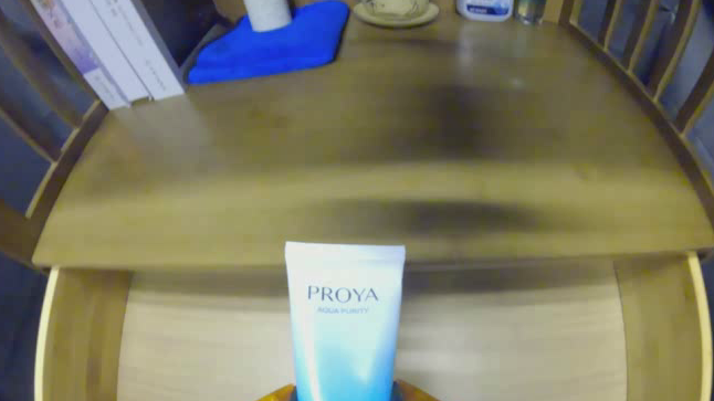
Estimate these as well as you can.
> The spot at (270,3) farther than the spot at (312,123) by? Roughly is fine. Spell it out.
Three inches
> Check the photo: how much farther is the spot at (575,99) than the spot at (508,252)? Roughly is fine. Spell it out.
Three inches
> Work out how far the spot at (270,3) is from the spot at (508,252). Roughly is fine. Spell it out.
Fourteen inches
> Q: distance between the spot at (340,34) and the spot at (575,99)? Roughly is fine. Spell it out.
Nine inches
